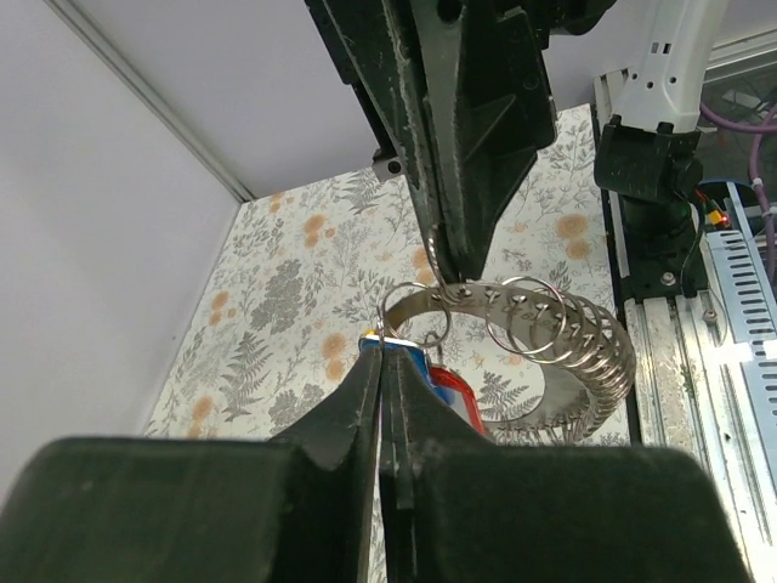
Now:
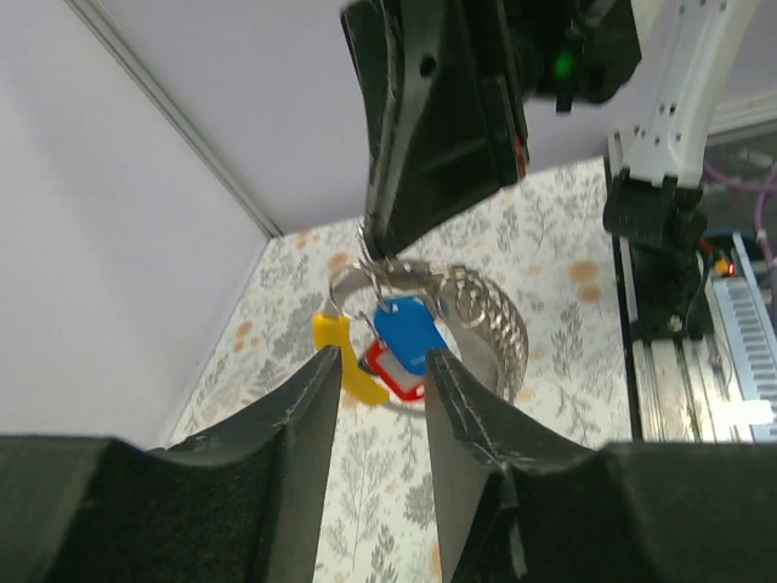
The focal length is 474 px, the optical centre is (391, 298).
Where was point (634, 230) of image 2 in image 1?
[627, 183]
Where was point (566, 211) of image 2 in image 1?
[551, 164]
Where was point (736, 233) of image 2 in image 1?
[730, 183]
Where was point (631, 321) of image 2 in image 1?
[623, 278]
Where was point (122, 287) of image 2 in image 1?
[84, 263]
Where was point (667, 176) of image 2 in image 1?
[662, 123]
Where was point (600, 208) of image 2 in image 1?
[588, 158]
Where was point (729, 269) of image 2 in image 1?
[722, 220]
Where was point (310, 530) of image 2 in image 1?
on the gripper
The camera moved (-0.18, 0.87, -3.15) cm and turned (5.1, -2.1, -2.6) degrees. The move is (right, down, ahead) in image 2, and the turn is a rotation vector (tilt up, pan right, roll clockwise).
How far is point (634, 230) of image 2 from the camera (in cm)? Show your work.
Same point in image 1: (627, 183)
Lens distortion: small
Corrected for the turn = (627, 183) rotated by (-5.1, 2.1, 2.6) degrees = (649, 236)
Disparity in x = 649 - 634 = 15 px
Pixels from centre = 649 - 391 = 258 px
Depth = (focal length * move right - pixels from centre * move ahead) / disparity = (474 * (-0.18) - 258 * (-3.15)) / 15 = (-85.32 - (-812.7)) / 15 = 727.38 / 15 = 48.5 cm
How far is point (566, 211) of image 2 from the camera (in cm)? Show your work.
Same point in image 1: (551, 164)
Lens distortion: small
Corrected for the turn = (551, 164) rotated by (-5.1, 2.1, 2.6) degrees = (572, 215)
Disparity in x = 572 - 566 = 6 px, too small to triangulate
Estimated depth: about 71.1 cm
